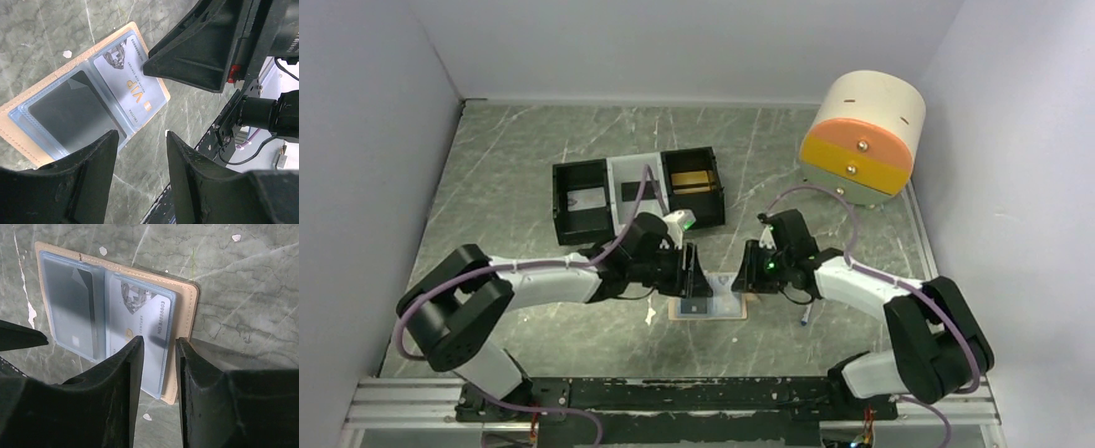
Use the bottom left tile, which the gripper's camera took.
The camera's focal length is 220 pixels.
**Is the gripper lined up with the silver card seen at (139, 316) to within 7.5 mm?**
No.

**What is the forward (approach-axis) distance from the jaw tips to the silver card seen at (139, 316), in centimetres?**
1.6

